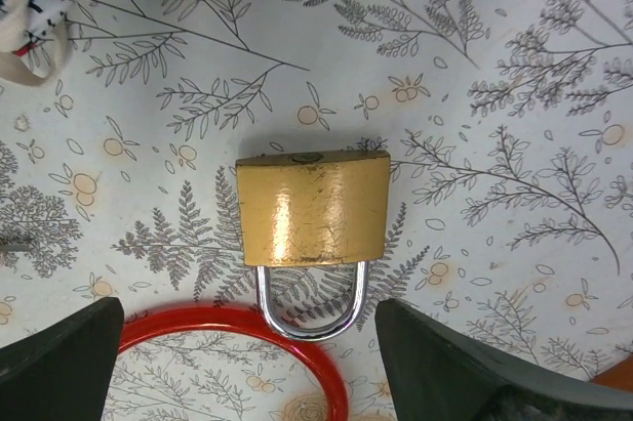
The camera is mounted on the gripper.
[request] Distance the end effector must still advance to draw even with the brass padlock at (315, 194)?
[reply] 6 cm.
[request] What lateral offset do the fingertips have to make up to be aligned with the brass padlock?
[reply] Right by 3 cm.
